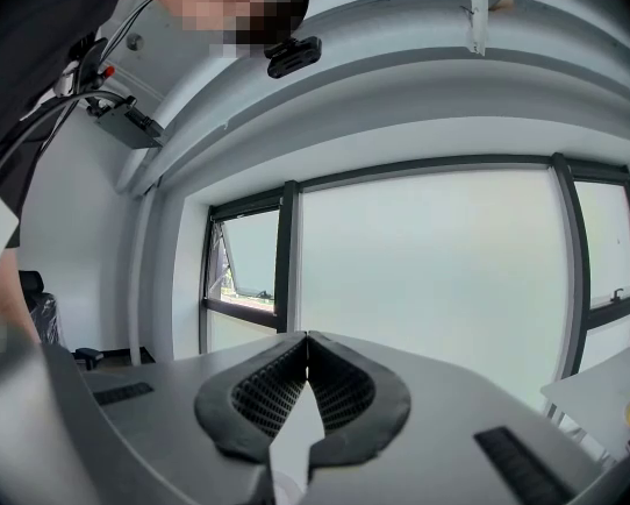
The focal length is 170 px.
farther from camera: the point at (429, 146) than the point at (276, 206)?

No.

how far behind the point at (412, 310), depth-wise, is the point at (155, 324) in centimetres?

Roughly 52.2 centimetres.

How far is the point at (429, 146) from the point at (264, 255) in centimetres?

126.8 centimetres

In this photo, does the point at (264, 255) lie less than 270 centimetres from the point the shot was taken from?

Yes.

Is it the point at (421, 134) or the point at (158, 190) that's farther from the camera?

The point at (158, 190) is deeper.

